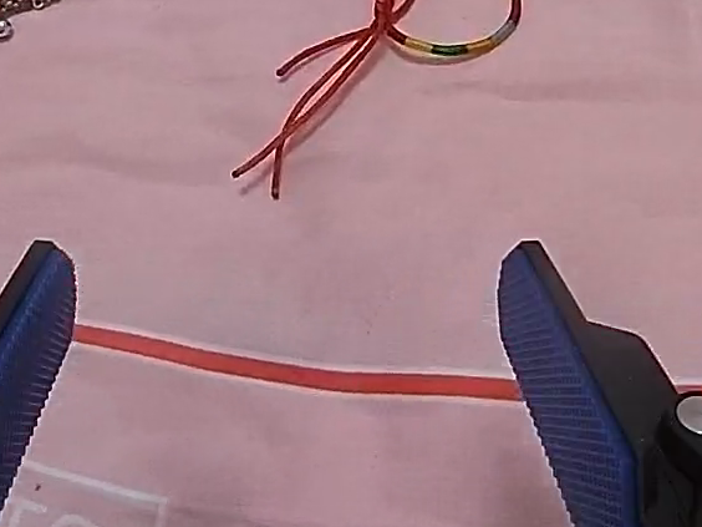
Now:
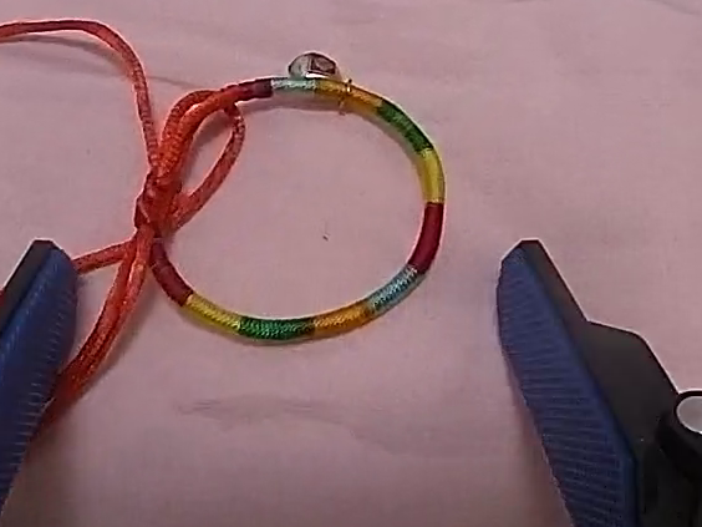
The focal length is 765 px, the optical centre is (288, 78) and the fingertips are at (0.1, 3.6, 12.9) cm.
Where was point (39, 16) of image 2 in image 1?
out of view
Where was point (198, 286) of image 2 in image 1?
[411, 35]
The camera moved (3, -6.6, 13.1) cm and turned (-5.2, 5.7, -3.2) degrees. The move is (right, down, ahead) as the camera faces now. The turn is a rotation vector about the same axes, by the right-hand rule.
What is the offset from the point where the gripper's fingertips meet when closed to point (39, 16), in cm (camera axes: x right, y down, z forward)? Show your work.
Same point in image 1: out of view, so can't triangulate
Depth by eye ≈ 14.9 cm
Right of the camera ≈ -5.1 cm
Down from the camera ≈ -1.3 cm
From the fingertips = (right, down, depth) - fingertips = (-5.1, -1.3, 14.9) - (0.1, 3.6, 12.9) = (-5.2, -4.9, 2.0) cm
Between the fingers? no
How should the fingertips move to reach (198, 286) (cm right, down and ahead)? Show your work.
Same point in image 1: (411, 35)
Lens distortion: small
With the camera's turn undone = (411, 35) rotated by (5.2, -5.7, 3.2) degrees = (339, -30)
Disparity in y = -30 - 286 = -316 px
Pixels from centre = -30 - 78 = -108 px
Depth = (focal length × move down - pixels from centre × move ahead) / disparity = (765 × (-6.6) - (-108) × 13.1) / (-316) = (-5049 - (-1414.8)) / (-316) = -3634.2 / (-316) = 11.5 cm
Right of the camera = (x - centre x) × depth / focal length = (198 - 288) × 11.5 / 765 = -1.4 cm
Down from the camera = (y - centre y) × depth / focal length = (286 - 78) × 11.5 / 765 = 3.1 cm
From the fingertips = (right, down, depth) - fingertips = (-1.4, 3.1, 11.5) - (0.1, 3.6, 12.9) = (-1.5, -0.5, -1.4) cm
Between the fingers? yes
